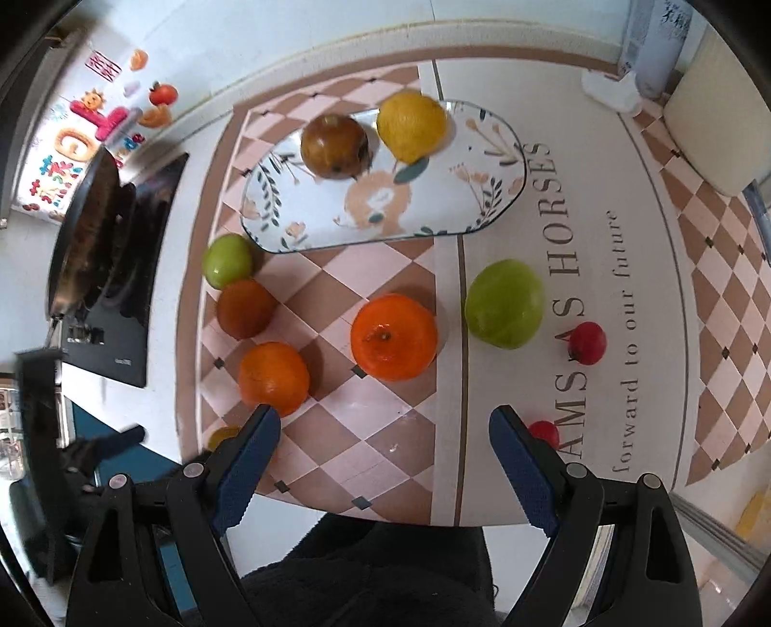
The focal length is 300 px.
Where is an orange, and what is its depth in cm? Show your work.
Position in the image: (394, 338)
Edge pixels: (394, 293), (394, 380)
Span in the image = 380 − 293 = 87 px
True span ≈ 5.9 cm
Depth = focal length × true span / span in the image = 300 × 5.9 / 87 = 20.3 cm
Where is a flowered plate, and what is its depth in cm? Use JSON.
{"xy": [456, 190], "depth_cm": 23.4}
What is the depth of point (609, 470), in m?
0.175
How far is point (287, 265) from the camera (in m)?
0.278
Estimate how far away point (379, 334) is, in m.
0.196
